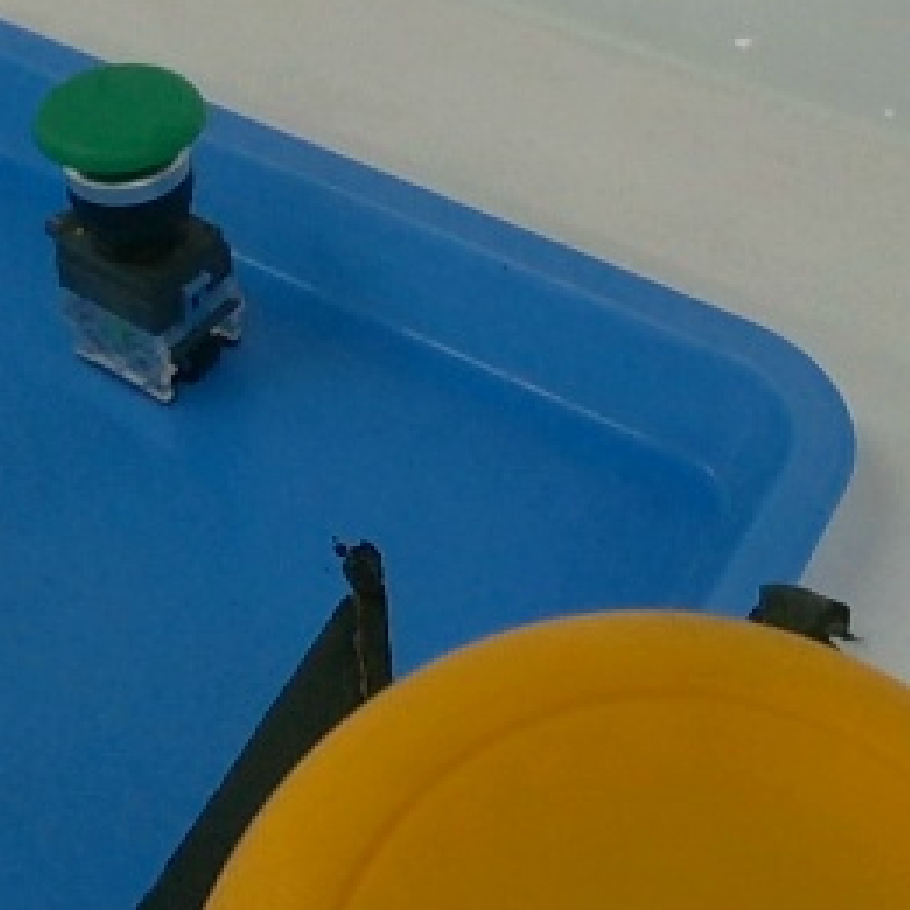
Q1. In a camera coordinate system whose z axis points into the scene, would the yellow button at column 631, row 873 sit at a higher z than the green-capped button at column 117, row 120?
A1. no

Q2. A list sorted from nearest to farthest from the camera puts the yellow button at column 631, row 873 before the green-capped button at column 117, row 120. Is that order wrong or correct?
A2. correct

Q3. If the green-capped button at column 117, row 120 were slid straight toward the yellow button at column 631, row 873, would it move right or left across the image?
A3. right

Q4. To set a sponge in the same half of the image as the green-capped button at column 117, row 120, should the robot put it in the right or left half?
A4. left

Q5. If the yellow button at column 631, row 873 were knocked straight sideways toward the closer of the photo's left and right edges, which edge would it head for, left or right?
A5. right

